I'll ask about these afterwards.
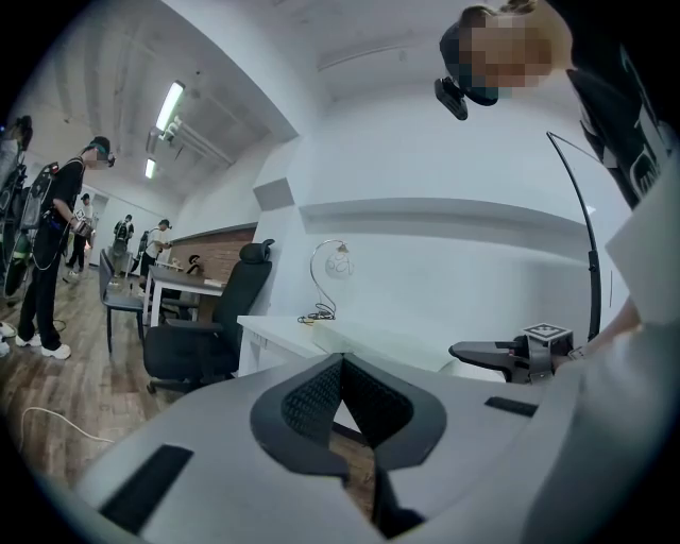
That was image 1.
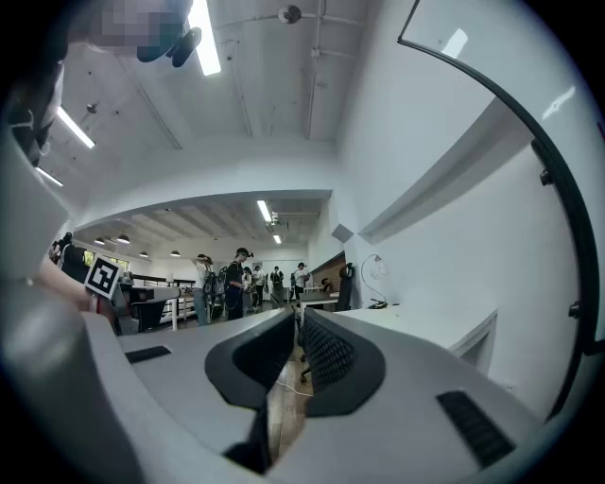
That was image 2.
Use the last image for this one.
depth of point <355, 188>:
1.457 meters.
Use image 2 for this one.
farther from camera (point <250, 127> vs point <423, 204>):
Point <250, 127>.
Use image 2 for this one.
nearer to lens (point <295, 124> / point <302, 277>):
Point <295, 124>.
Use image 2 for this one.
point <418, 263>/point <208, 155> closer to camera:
Point <418, 263>.
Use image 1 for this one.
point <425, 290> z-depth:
0.798 meters.
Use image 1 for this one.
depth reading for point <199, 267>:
2.147 meters.
